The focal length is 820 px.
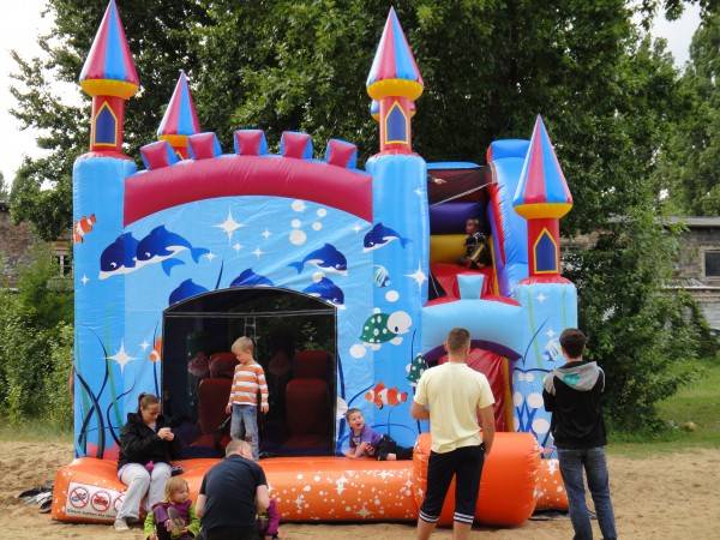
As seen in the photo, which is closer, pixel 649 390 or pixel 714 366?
pixel 649 390

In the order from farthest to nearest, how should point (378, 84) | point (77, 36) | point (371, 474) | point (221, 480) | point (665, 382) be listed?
point (77, 36)
point (665, 382)
point (378, 84)
point (371, 474)
point (221, 480)

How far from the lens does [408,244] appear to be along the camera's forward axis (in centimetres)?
678

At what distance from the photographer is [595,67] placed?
1174cm

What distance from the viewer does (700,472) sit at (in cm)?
830

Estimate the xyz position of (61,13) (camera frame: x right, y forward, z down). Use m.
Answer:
(-5.91, 16.36, -5.08)

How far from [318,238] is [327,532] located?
2377 millimetres

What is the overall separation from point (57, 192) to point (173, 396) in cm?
1020

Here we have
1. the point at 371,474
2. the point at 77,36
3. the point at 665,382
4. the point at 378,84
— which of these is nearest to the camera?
the point at 371,474

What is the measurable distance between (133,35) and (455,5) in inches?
334

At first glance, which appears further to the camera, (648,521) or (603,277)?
(603,277)

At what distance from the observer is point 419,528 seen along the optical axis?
14.7ft

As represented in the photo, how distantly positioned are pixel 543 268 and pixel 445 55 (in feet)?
19.0

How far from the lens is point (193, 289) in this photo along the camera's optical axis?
6816mm

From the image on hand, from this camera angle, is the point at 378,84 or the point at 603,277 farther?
the point at 603,277

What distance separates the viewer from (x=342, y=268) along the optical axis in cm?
681

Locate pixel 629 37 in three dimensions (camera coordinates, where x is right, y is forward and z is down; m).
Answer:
(4.13, 12.66, -3.56)

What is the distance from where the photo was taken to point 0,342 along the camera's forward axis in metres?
13.9

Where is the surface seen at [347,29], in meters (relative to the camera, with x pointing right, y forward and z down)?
(-0.16, 10.79, -3.15)

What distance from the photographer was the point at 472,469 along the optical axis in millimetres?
4410

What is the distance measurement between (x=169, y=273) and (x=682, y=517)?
4.43m

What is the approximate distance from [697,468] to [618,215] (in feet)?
17.9

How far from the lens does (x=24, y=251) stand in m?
21.6
